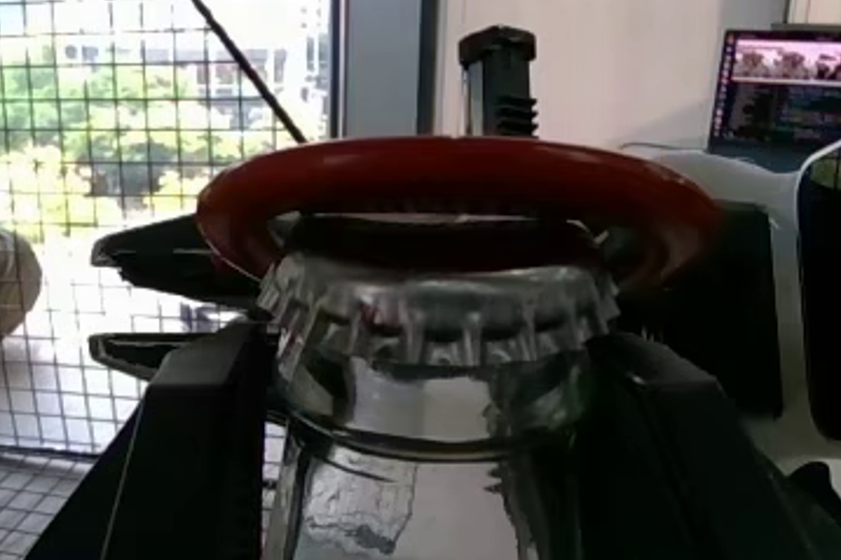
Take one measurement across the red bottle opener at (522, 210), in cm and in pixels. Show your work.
True size: about 4.6 cm
Endpoints: (198, 202), (722, 215)
Size in pixels = sqrt((722 - 198)^2 + (215 - 202)^2) = 524 px
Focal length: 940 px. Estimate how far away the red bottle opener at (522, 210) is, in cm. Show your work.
Depth = focal length * true size / size in pixels = 940 * 4.6 / 524 = 8.3 cm
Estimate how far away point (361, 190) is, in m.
0.077
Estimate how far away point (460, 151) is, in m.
0.073
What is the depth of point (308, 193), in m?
0.078
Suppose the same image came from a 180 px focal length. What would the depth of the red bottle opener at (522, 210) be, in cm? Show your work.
Depth = focal length * true size / size in pixels = 180 * 4.6 / 524 = 1.6 cm
